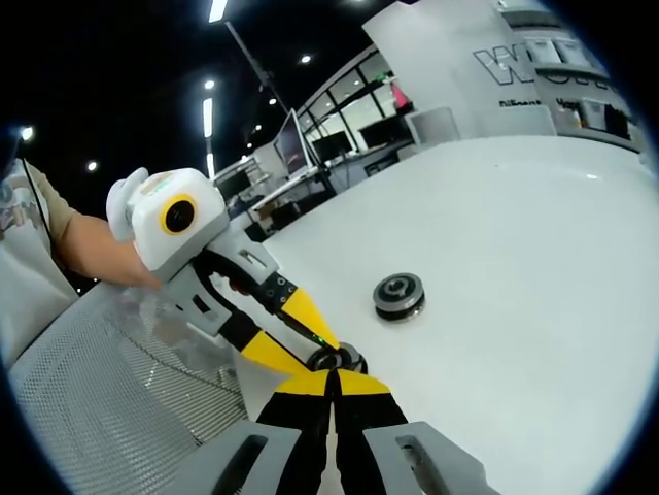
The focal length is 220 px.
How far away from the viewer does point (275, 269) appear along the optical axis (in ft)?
0.504

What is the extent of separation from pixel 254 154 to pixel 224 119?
140.5 centimetres

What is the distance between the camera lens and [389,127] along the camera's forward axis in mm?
2514

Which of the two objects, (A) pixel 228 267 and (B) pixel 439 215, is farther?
(B) pixel 439 215

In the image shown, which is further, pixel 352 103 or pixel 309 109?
pixel 309 109

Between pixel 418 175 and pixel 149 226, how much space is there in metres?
0.567

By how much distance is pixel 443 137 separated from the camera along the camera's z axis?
1.360 metres

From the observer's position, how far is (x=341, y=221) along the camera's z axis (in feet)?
1.453

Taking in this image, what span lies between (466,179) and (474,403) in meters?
0.402

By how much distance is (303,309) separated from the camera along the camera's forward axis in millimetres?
143

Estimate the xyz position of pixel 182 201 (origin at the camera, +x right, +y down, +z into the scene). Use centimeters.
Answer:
(-9.6, -3.9, 11.3)

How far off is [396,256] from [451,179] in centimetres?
27.5

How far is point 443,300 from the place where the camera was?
0.158 m

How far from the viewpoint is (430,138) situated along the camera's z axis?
1436 millimetres

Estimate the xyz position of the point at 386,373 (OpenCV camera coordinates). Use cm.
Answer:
(3.6, 7.4, 12.8)

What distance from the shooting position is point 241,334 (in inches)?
5.02

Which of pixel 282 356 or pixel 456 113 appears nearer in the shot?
pixel 282 356
